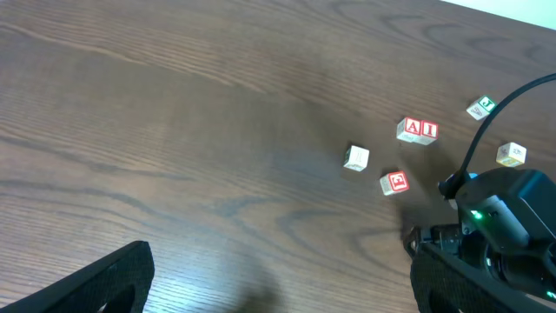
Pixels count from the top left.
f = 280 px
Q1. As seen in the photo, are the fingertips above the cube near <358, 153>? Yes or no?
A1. No

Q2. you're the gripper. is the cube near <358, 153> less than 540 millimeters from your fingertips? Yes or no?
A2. Yes

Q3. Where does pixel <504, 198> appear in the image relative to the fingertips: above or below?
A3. Above

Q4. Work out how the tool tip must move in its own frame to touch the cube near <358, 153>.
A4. 126 millimeters right; 124 millimeters down; 343 millimeters forward

